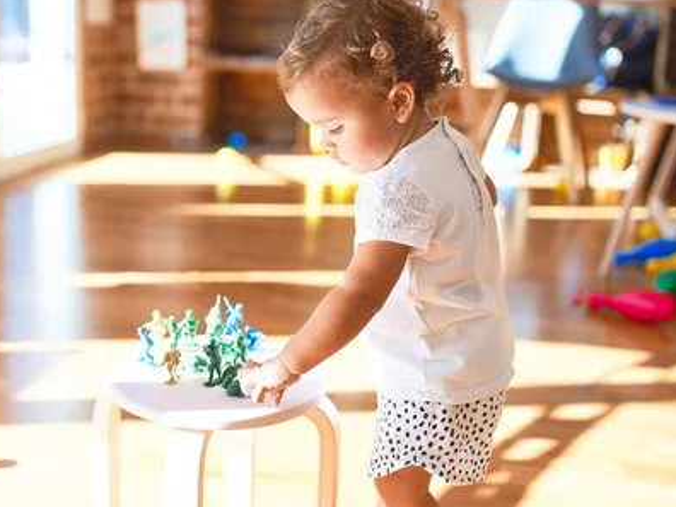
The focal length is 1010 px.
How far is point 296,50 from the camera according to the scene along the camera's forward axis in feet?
3.30

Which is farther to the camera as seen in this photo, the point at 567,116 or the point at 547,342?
the point at 567,116

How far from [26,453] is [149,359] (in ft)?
1.60

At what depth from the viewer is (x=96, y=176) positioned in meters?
3.76

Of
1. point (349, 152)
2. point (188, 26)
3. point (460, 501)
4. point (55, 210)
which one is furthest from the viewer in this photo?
point (188, 26)

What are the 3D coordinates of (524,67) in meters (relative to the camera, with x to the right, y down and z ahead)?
(0.66, -0.66, 3.61)

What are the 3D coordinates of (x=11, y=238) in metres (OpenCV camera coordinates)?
(-0.92, -0.04, 2.81)

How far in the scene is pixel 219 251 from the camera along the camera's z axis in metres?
2.76

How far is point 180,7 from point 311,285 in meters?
2.43

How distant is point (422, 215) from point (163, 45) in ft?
12.3

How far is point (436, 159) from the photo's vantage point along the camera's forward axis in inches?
41.3

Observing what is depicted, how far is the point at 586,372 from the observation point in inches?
79.4

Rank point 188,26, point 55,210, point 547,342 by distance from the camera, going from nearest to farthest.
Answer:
point 547,342, point 55,210, point 188,26

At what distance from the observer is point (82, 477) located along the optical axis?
1468mm

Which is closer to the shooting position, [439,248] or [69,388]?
[439,248]

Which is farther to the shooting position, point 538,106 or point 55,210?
point 538,106

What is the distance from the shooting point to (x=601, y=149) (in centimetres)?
434

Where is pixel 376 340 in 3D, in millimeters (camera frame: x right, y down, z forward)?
(42, 97, 1117)

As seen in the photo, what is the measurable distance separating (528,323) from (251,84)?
9.45 ft

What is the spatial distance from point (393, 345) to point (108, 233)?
1.96m

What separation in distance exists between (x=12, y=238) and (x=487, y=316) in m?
2.03

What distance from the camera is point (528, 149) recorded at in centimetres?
435

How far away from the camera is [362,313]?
1.00 meters
